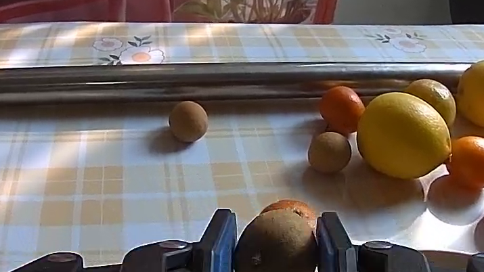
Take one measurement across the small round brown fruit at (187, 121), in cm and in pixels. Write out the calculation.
Real span ≈ 2.7 cm
Opposite edges: (173, 107), (202, 136)
Apparent span = √((202 - 173)² + (136 - 107)²) = 41 px
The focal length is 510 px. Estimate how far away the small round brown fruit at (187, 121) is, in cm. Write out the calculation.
Distance from the camera = focal length × real span / apparent span = 510 × 2.7 / 41 = 33.6 cm
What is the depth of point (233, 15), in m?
0.95
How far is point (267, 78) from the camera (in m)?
0.38
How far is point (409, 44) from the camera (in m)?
0.52
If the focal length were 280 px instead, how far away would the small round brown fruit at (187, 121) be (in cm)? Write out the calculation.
Distance from the camera = focal length × real span / apparent span = 280 × 2.7 / 41 = 18.4 cm
